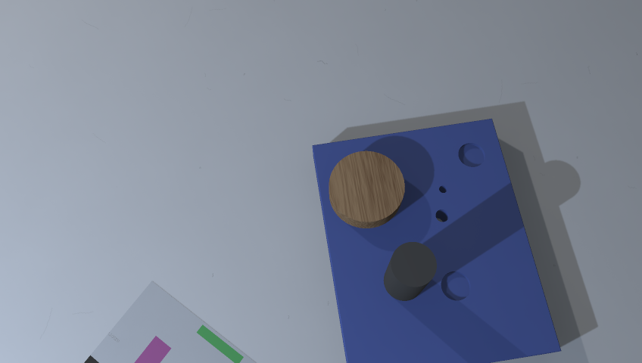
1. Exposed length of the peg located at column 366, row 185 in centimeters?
1.6
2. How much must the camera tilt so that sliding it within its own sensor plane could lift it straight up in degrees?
69
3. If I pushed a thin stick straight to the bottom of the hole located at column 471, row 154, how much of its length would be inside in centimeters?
0.3
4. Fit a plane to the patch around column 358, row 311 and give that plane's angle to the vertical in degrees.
90
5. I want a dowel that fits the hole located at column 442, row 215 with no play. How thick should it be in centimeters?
0.9
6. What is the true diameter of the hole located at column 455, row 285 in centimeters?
2.0
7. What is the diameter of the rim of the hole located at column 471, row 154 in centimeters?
1.9
